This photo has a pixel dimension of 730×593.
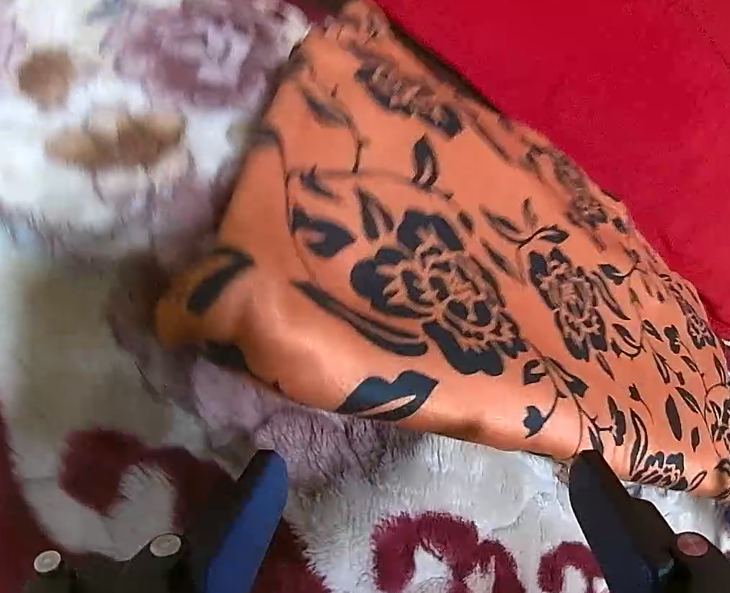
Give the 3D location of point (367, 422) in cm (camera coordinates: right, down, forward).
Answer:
(0.1, 4.5, 15.3)

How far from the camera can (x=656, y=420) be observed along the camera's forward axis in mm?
215

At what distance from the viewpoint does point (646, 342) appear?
0.835 feet

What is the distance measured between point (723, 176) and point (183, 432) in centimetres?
69.9

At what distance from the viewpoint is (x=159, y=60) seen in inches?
7.76

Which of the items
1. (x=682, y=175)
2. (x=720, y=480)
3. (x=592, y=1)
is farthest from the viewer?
(x=682, y=175)

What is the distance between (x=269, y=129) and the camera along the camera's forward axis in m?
0.154

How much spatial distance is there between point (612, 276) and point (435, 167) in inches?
6.18

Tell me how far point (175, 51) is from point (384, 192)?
0.515 ft

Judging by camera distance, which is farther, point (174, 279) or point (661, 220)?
point (661, 220)

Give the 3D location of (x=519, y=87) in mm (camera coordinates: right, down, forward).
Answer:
(152, -222, 405)

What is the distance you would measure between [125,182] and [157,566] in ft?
0.473

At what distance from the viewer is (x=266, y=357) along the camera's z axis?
11.5 centimetres

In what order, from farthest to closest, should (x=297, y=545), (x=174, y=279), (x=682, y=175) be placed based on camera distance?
1. (x=682, y=175)
2. (x=174, y=279)
3. (x=297, y=545)

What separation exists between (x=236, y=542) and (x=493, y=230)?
17.7cm

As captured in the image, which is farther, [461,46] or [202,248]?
[461,46]

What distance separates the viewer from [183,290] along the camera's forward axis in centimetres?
11.4

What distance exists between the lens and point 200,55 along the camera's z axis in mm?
214

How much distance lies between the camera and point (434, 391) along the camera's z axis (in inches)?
5.36

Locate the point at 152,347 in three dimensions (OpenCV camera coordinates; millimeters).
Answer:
(-70, 15, 133)

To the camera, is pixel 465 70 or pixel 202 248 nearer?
pixel 202 248

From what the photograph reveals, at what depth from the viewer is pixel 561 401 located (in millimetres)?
167

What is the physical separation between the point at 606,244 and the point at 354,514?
25.8cm
